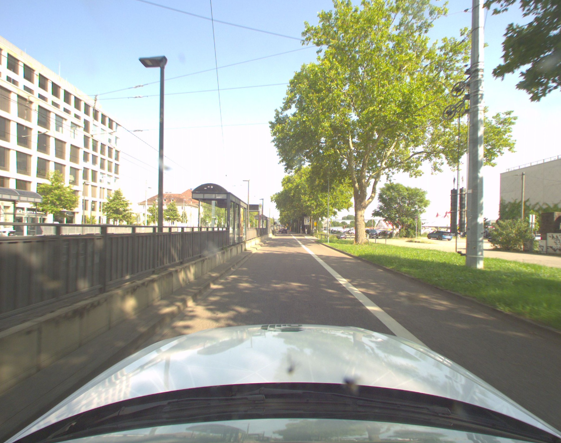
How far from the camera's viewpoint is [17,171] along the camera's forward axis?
34.3 meters

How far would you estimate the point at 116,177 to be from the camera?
70.8m

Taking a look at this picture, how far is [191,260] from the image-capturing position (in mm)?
6781

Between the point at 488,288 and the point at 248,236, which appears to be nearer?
the point at 488,288

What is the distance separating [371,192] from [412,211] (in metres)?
22.4

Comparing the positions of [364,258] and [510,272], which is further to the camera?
[364,258]

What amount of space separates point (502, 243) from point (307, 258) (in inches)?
561

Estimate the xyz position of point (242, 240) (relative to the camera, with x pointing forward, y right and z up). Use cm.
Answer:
(1607, -241, -122)

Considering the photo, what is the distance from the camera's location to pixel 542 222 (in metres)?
15.4

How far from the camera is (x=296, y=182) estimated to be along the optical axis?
160ft

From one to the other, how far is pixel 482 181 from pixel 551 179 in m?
55.4

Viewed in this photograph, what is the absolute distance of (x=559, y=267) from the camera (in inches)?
331

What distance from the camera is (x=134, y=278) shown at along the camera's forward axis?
428cm

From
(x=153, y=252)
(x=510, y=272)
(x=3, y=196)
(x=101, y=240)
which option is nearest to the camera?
(x=153, y=252)

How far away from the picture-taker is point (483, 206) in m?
8.94

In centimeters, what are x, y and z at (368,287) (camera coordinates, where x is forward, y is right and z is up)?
(631, 218, -162)

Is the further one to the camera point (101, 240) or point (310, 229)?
point (310, 229)

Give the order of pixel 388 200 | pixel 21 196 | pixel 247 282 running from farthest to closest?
pixel 388 200 → pixel 21 196 → pixel 247 282

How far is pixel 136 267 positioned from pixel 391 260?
28.0 ft

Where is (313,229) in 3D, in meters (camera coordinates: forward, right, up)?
(57.19, 7.28, -1.83)

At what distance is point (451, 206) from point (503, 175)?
2466 inches

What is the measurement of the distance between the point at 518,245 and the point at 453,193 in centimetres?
1227

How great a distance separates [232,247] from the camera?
12072 millimetres
